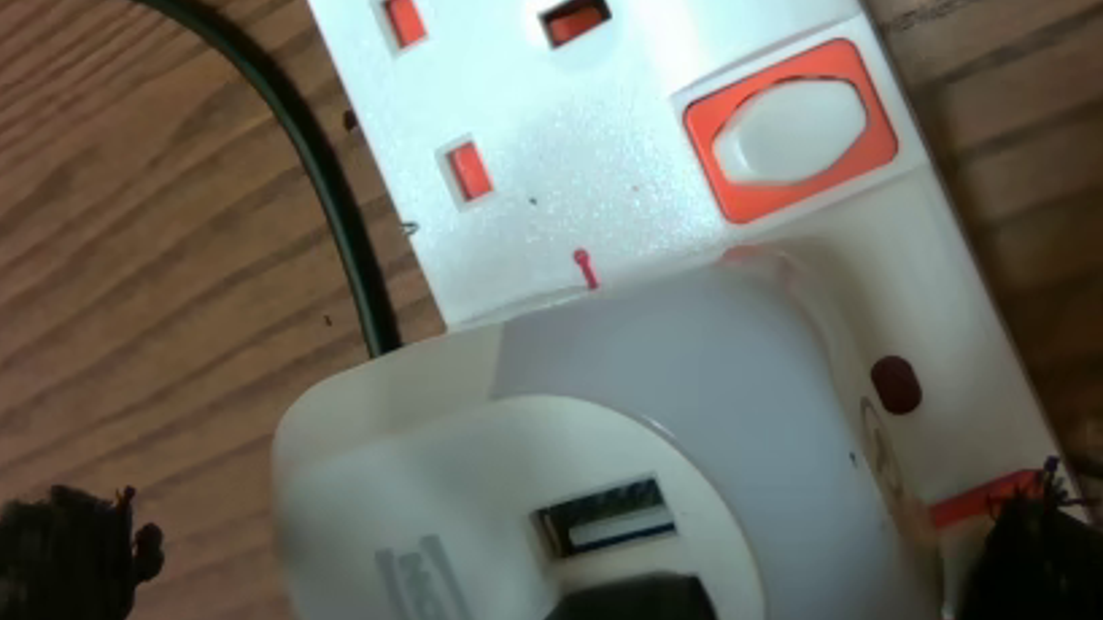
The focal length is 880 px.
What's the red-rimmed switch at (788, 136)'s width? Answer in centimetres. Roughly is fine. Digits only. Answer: 2
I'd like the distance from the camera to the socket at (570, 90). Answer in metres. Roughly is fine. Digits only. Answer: 0.11
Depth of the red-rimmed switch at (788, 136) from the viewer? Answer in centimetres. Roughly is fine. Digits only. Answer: 10
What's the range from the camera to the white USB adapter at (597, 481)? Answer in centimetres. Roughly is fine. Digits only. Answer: 8
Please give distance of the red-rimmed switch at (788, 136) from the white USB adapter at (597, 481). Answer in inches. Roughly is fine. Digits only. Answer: 2
